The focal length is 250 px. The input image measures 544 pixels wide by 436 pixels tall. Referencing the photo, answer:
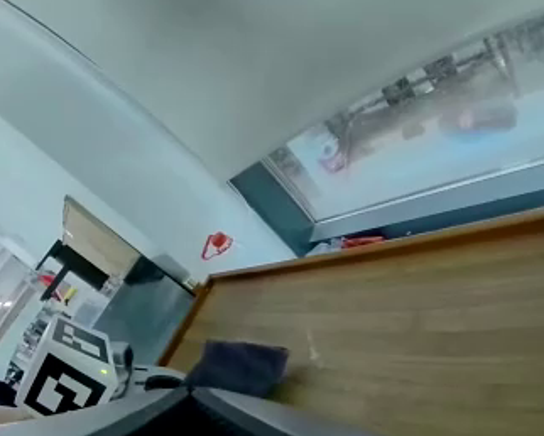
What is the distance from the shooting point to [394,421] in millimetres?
155

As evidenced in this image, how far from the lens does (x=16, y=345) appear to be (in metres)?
0.92

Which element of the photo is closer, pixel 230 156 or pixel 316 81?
pixel 316 81

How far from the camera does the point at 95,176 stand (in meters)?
0.41

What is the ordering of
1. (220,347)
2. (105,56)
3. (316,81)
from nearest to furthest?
(220,347), (316,81), (105,56)

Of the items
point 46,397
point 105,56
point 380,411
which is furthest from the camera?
point 105,56

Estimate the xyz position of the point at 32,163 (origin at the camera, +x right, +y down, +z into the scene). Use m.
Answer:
(-0.487, -0.145, 0.391)

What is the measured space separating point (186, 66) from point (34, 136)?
1.017 feet

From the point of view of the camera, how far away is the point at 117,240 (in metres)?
0.50

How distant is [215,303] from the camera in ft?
1.38

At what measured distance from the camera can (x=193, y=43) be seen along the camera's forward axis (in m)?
0.38

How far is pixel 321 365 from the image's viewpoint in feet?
0.75

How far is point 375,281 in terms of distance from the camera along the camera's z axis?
0.890ft

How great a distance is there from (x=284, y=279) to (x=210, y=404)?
29.0 centimetres

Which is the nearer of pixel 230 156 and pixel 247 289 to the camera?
pixel 247 289

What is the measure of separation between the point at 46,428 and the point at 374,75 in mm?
442

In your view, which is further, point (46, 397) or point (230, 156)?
point (230, 156)

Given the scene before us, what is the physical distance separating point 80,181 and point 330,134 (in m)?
0.85

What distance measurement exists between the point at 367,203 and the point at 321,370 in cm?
58.5

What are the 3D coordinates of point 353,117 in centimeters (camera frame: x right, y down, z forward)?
(31.7, -38.0, 99.2)

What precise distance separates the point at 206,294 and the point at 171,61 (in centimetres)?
43.5

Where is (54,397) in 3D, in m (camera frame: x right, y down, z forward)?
(-0.149, 0.127, 0.107)

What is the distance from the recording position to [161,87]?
1.485ft
